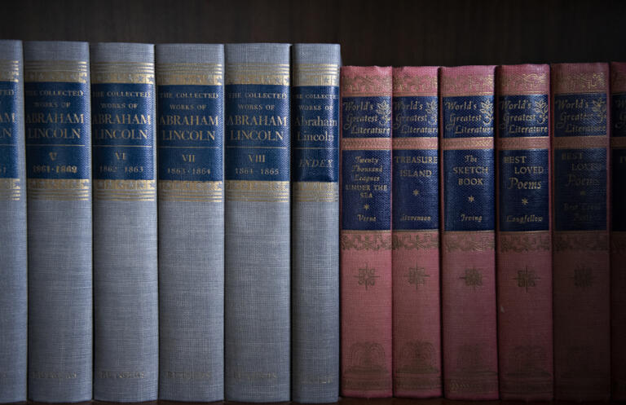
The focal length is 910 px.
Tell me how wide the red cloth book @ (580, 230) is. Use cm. About 3.6 centimetres.
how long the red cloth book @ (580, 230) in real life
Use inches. 8.8 inches.
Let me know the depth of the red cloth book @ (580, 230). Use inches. Somewhere near 23.8 inches.
